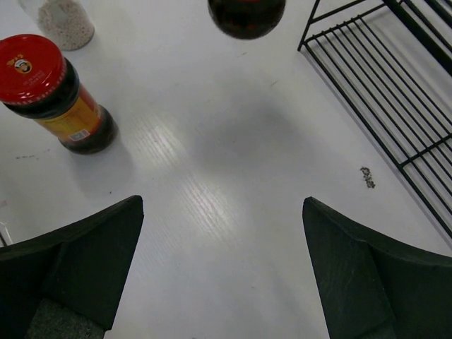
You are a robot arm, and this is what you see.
- Are my finger tips less than 10 in off from the lid? Return JSON.
- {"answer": true}
- Is the rack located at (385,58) less than 30 in away from the gripper tips or not? Return JSON.
- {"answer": true}
